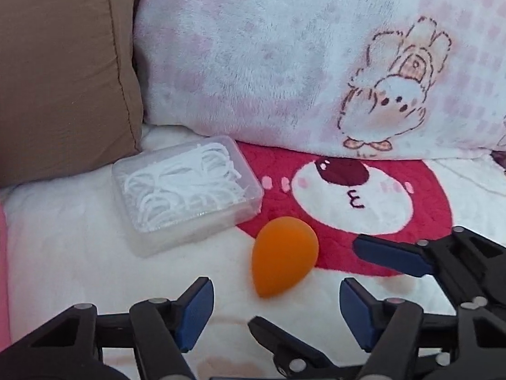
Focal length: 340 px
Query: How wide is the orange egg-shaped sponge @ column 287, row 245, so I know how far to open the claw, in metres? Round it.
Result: 0.04 metres
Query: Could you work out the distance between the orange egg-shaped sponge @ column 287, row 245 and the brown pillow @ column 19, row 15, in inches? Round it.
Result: 8 inches
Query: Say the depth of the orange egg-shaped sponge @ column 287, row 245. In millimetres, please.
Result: 201 millimetres
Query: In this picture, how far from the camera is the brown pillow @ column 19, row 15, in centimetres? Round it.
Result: 12 centimetres
